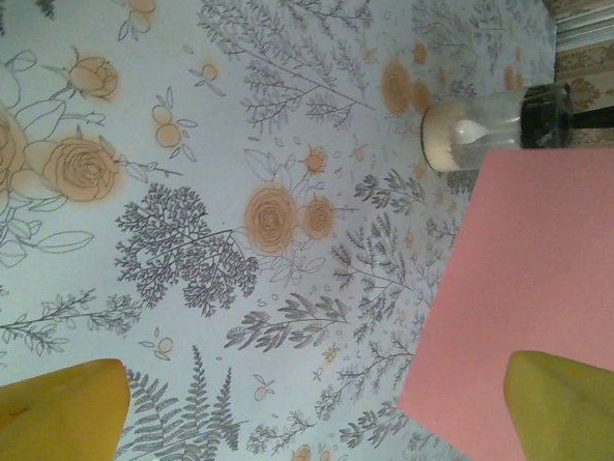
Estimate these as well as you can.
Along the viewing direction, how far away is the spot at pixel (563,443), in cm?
7.3 cm.

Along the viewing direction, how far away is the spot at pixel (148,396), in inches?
7.6 in.

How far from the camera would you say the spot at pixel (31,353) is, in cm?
15.8 cm.

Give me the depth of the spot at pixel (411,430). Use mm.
374 mm.

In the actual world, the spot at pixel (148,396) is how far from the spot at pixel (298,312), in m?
0.103 m.

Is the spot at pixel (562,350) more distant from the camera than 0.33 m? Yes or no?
No.

